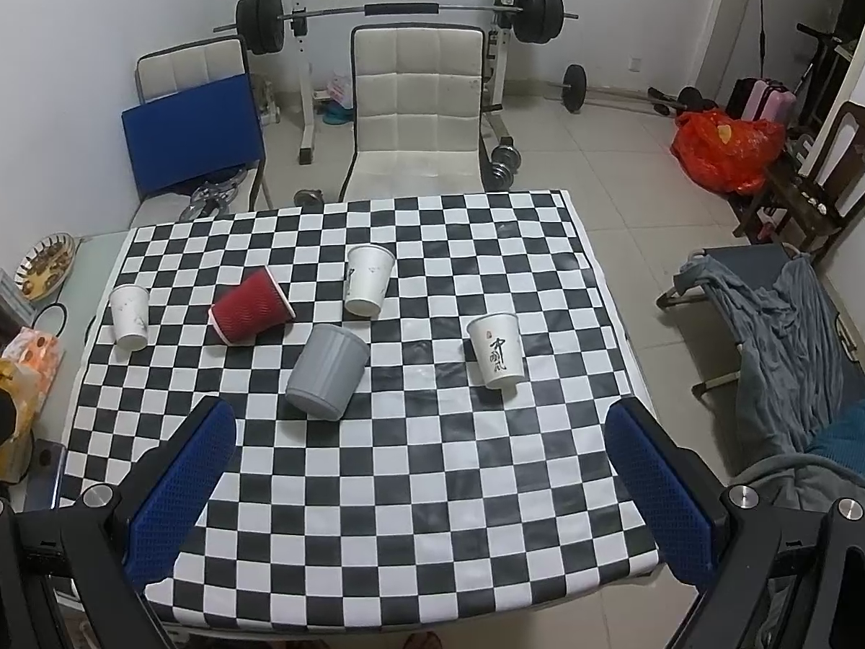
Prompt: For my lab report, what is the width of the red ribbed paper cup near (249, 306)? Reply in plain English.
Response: To fit around the red ribbed paper cup near (249, 306), the fingers should spread 8.5 centimetres.

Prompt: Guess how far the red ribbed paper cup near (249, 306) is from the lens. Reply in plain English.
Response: The red ribbed paper cup near (249, 306) has a depth from the camera of 62.6 centimetres.

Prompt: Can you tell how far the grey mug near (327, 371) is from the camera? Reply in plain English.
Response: The grey mug near (327, 371) has a depth from the camera of 55.5 centimetres.

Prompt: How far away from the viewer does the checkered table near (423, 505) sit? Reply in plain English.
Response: From the lens, the checkered table near (423, 505) is about 51.9 centimetres away.

